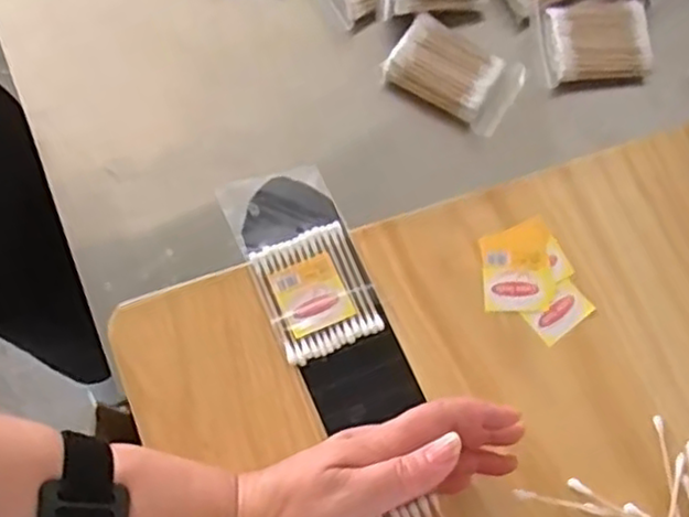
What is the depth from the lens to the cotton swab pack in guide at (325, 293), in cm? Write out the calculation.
Edge pixels: (292, 239), (340, 350)
Physical size parallel to the image plane ≈ 7.2 cm
Apparent size = √((340 - 292)² + (350 - 239)²) = 121 px
Focal length ≈ 760 px
Distance = focal length · physical size / apparent size = 760 · 7.2 / 121 = 45.2 cm
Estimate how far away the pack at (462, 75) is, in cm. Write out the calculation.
Edge pixels: (397, 43), (511, 106)
Physical size parallel to the image plane ≈ 9.3 cm
Apparent size = √((511 - 397)² + (106 - 43)²) = 130 px
Distance = focal length · physical size / apparent size = 760 · 9.3 / 130 = 54.4 cm
